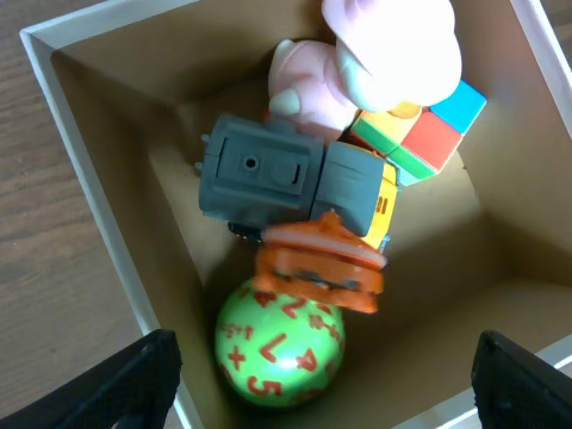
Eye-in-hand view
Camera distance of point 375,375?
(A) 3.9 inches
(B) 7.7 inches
B
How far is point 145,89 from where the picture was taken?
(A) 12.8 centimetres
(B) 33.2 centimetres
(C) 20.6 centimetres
C
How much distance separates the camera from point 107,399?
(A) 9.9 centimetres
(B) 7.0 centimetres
B
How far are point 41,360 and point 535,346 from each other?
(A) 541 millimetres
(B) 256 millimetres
B
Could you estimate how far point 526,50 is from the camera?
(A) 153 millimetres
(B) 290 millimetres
A
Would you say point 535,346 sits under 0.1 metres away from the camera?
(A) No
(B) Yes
A
